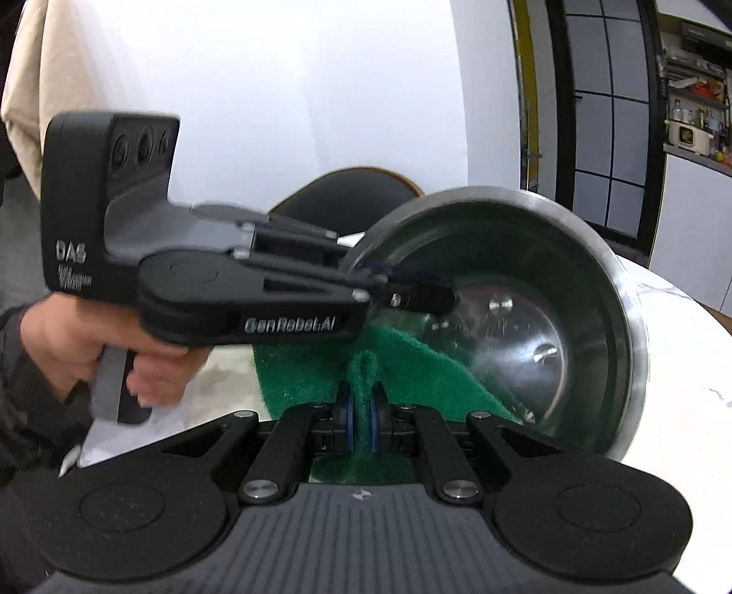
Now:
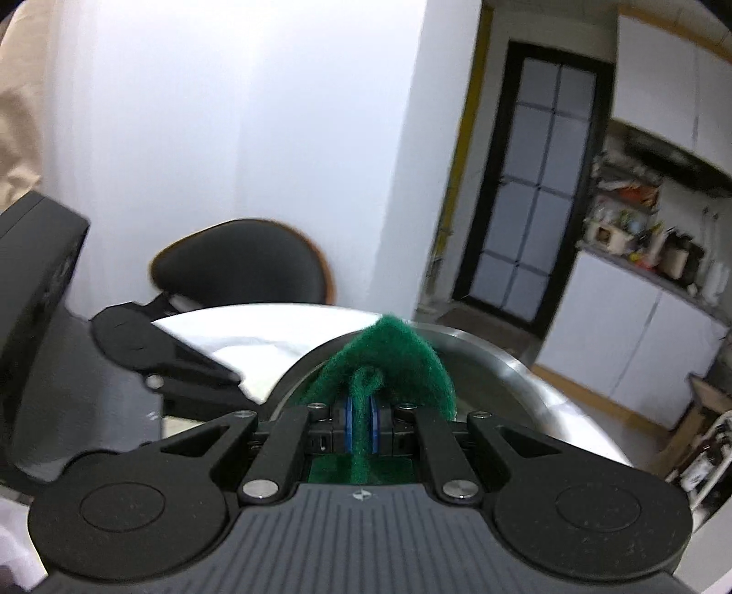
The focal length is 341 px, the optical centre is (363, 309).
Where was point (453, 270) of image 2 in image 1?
[550, 193]
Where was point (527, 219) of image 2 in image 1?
[610, 130]
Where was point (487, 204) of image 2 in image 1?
[568, 121]
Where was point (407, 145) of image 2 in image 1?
[467, 67]
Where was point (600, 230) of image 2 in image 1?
[682, 129]
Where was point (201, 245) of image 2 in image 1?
[295, 204]
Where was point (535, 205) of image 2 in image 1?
[614, 116]
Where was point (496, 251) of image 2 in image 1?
[589, 168]
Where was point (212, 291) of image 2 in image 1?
hidden
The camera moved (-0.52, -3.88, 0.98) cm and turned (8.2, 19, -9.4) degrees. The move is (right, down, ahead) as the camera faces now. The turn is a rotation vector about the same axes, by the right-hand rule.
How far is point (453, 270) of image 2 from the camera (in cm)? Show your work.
Match in image 1: (550, 193)
Lens distortion: too large to triangulate
Estimated depth ~ 221.7 cm
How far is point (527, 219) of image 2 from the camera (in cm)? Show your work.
Match in image 1: (610, 130)
Lens distortion: too large to triangulate
Estimated depth ~ 190.2 cm
